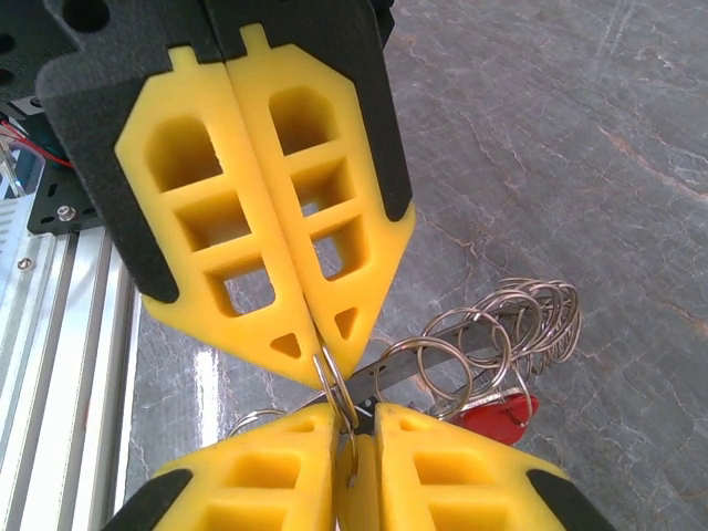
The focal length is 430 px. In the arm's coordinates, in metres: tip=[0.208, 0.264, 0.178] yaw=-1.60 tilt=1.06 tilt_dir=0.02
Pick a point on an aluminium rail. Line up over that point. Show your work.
Aluminium rail: pixel (44, 332)
Going straight down, the gripper lands at: (386, 503)
Offset right in the image ≈ -0.239 m
Offset up in the image ≈ 0.109 m
Image right, in the arm's axes = (cos(yaw), sin(yaw)) = (cos(-1.60), sin(-1.60)) = (-0.029, -1.000)
Image up, in the arm's axes = (-sin(yaw), cos(yaw)) = (1.000, -0.029)
Move = offset right × image right + offset up × image up = -0.239 × (-0.029, -1.000) + 0.109 × (1.000, -0.029) = (0.116, 0.236) m
New position = tip + move = (0.208, 0.264) + (0.116, 0.236) = (0.324, 0.500) m
Length of the move = √(0.116² + 0.236²) = 0.263 m
Lined up to begin with (within 0.02 m)? 0.263 ≥ 0.02, so no
